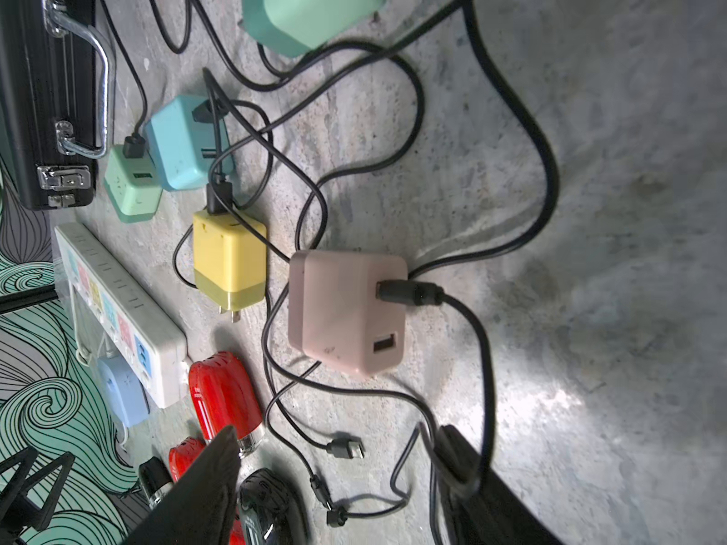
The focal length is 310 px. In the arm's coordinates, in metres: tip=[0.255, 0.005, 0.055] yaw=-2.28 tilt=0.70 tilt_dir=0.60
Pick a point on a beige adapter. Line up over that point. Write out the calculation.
Beige adapter: at (346, 328)
Going straight down, the gripper lands at: (412, 361)
Gap right in the picture ≈ -0.011 m
Gap up in the picture ≈ 0.026 m
Picture right, in the arm's axes = (cos(yaw), sin(yaw)) = (cos(-2.28), sin(-2.28)) = (-0.651, -0.759)
Picture up, in the arm's axes = (-sin(yaw), cos(yaw)) = (0.759, -0.651)
Move = gap right × picture right + gap up × picture up = -0.011 × (-0.651, -0.759) + 0.026 × (0.759, -0.651) = (0.027, -0.009) m
Goal = tip + move = (0.255, 0.005) + (0.027, -0.009) = (0.282, -0.004) m
Length of the move = √(0.027² + (-0.009)²) = 0.028 m
Lined up to begin with (within 0.02 m)? 0.028 ≥ 0.02, so no
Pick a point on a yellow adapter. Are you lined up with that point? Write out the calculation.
Yellow adapter: at (228, 250)
Going straight down, the gripper lands at: (412, 361)
Gap right in the picture ≈ -0.094 m
Gap up in the picture ≈ 0.038 m
Picture right, in the arm's axes = (cos(yaw), sin(yaw)) = (cos(-2.28), sin(-2.28)) = (-0.651, -0.759)
Picture up, in the arm's axes = (-sin(yaw), cos(yaw)) = (0.759, -0.651)
Move = gap right × picture right + gap up × picture up = -0.094 × (-0.651, -0.759) + 0.038 × (0.759, -0.651) = (0.090, 0.047) m
Goal = tip + move = (0.255, 0.005) + (0.090, 0.047) = (0.345, 0.052) m
Length of the move = √(0.090² + 0.047²) = 0.102 m
Lined up (within 0.02 m)? 0.102 ≥ 0.02, so no
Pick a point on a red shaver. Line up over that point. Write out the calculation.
Red shaver: at (222, 390)
Going straight down, the gripper lands at: (412, 361)
Gap right in the picture ≈ -0.125 m
Gap up in the picture ≈ -0.061 m
Picture right, in the arm's axes = (cos(yaw), sin(yaw)) = (cos(-2.28), sin(-2.28)) = (-0.651, -0.759)
Picture up, in the arm's axes = (-sin(yaw), cos(yaw)) = (0.759, -0.651)
Move = gap right × picture right + gap up × picture up = -0.125 × (-0.651, -0.759) + (-0.061) × (0.759, -0.651) = (0.035, 0.135) m
Goal = tip + move = (0.255, 0.005) + (0.035, 0.135) = (0.290, 0.140) m
Length of the move = √(0.035² + 0.135²) = 0.139 m
Lined up to begin with (within 0.02 m)? 0.139 ≥ 0.02, so no
